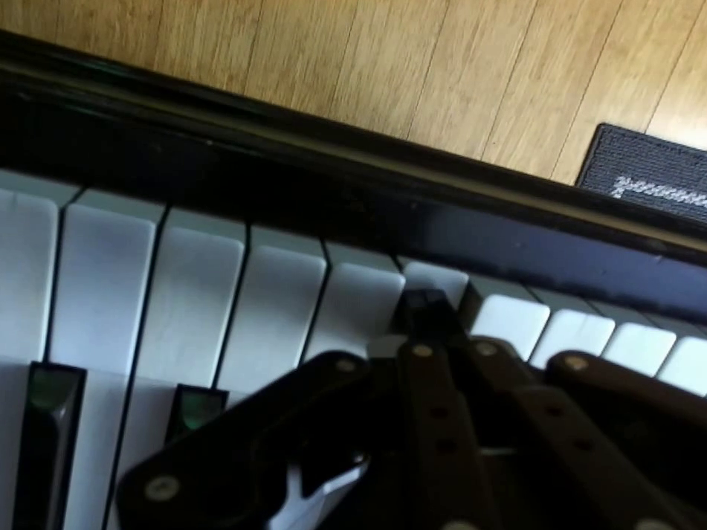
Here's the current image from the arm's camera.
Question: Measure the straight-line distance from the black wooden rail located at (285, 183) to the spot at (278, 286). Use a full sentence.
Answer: The straight-line distance between the black wooden rail located at (285, 183) and the spot at (278, 286) is 3.1 cm.

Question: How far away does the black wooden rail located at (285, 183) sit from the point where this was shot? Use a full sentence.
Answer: The range from the camera to the black wooden rail located at (285, 183) is 15.8 cm.

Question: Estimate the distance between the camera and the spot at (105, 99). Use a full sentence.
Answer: Along the camera's viewing axis, the spot at (105, 99) is 14.7 cm out.

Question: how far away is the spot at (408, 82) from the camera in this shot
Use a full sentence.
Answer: The distance between the lens and the spot at (408, 82) is 87.7 cm.

